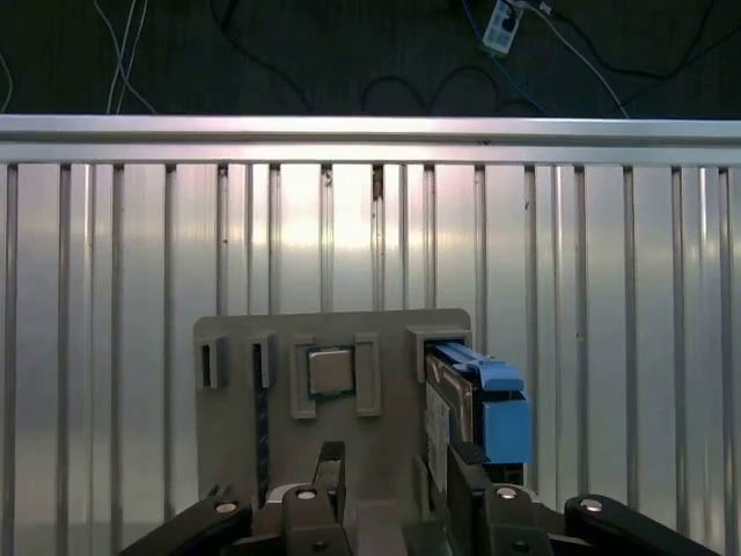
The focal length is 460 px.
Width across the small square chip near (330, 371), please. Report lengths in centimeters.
3.1 centimeters
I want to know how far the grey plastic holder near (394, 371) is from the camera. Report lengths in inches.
13.5 inches
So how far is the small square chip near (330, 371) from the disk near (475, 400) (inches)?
6.1 inches
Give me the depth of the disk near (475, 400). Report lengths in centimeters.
19.8 centimeters
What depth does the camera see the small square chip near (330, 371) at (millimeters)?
334 millimeters
